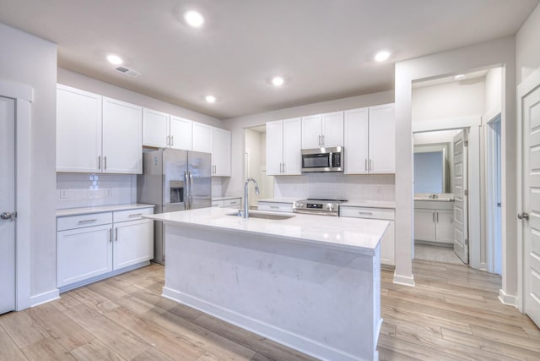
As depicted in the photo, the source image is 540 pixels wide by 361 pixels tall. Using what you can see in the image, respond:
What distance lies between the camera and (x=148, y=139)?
3809 millimetres

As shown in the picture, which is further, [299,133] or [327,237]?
[299,133]

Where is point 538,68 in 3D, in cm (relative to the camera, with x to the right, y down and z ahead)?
(214, -89, 194)

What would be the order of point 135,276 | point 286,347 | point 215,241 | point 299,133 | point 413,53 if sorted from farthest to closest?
point 299,133 > point 135,276 > point 413,53 > point 215,241 > point 286,347

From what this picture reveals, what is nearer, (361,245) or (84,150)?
(361,245)

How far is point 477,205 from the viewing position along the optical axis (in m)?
3.38

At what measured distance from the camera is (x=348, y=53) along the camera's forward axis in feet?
8.95

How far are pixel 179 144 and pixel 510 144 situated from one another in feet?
14.4

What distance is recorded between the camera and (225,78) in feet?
11.1

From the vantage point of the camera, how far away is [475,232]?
3414 mm

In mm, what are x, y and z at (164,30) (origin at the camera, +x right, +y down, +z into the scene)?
(-998, -1407, 2297)

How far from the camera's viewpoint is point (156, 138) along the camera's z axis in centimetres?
392

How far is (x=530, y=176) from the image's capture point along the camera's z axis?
6.88ft

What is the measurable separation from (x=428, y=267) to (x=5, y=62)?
5.42 m

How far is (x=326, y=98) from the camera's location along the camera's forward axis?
166 inches

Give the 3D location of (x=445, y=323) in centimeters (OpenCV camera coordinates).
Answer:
(152, 124, 211)

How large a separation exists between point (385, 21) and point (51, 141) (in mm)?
3473

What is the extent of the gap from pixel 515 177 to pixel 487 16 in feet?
4.92

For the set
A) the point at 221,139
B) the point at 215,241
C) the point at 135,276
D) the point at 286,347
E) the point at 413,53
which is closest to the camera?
the point at 286,347

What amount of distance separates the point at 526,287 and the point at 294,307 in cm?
216

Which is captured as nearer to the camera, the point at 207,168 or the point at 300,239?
the point at 300,239

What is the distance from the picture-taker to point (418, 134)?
480cm

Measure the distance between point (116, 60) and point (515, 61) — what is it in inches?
166
